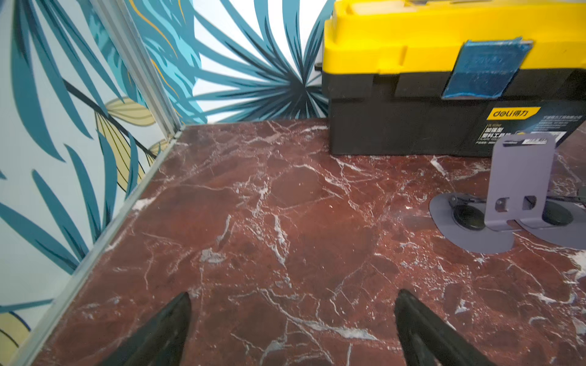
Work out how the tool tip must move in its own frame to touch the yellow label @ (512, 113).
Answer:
right 11.4 in, up 1.7 in, forward 8.5 in
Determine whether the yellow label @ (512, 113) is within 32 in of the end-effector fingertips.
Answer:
yep
